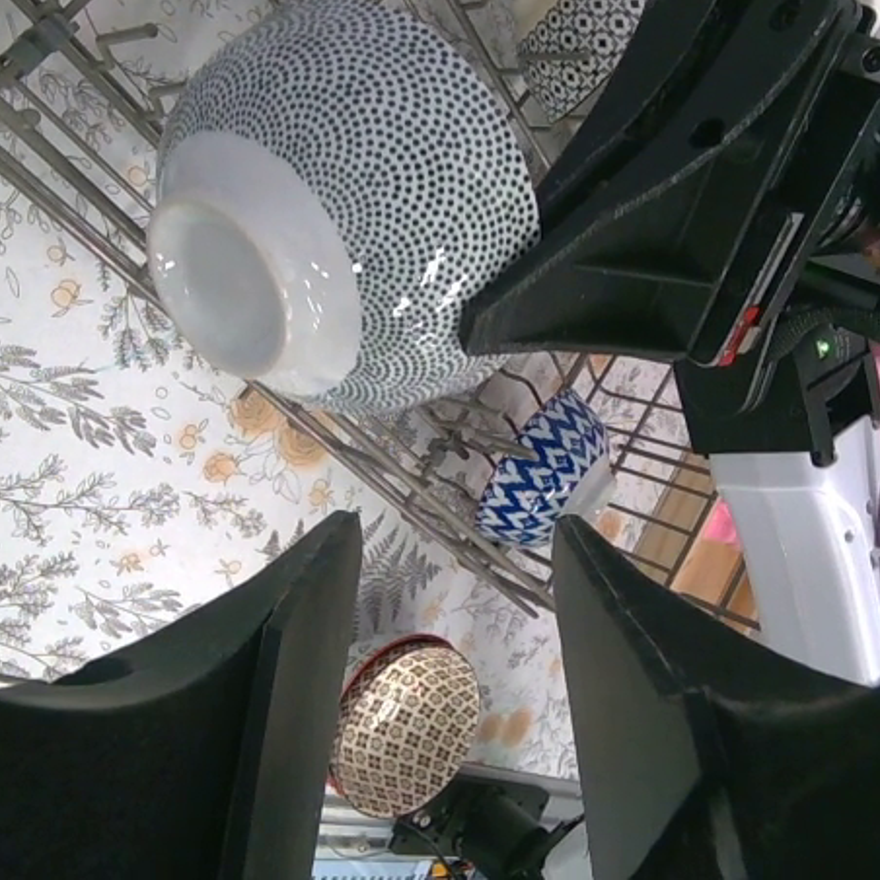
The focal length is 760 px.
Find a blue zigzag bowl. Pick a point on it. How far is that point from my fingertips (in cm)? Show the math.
Where the fingertips would meet: at (451, 518), depth ~ 14.9 cm
Blue zigzag bowl: at (569, 479), depth ~ 47.1 cm
Ahead = object depth - fingertip depth = 47.1 - 14.9 = 32.2 cm
Right of the fingertips ~ 6.5 cm
Down from the fingertips ~ 1.6 cm
Total distance = sqrt(ahead**2 + right**2 + down**2) = sqrt(32.2**2 + 6.5**2 + 1.6**2) = 32.9 cm
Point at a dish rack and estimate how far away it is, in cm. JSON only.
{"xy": [651, 456], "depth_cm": 73.3}
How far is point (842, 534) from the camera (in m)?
0.320
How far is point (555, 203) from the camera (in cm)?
20.5
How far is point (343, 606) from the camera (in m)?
0.135
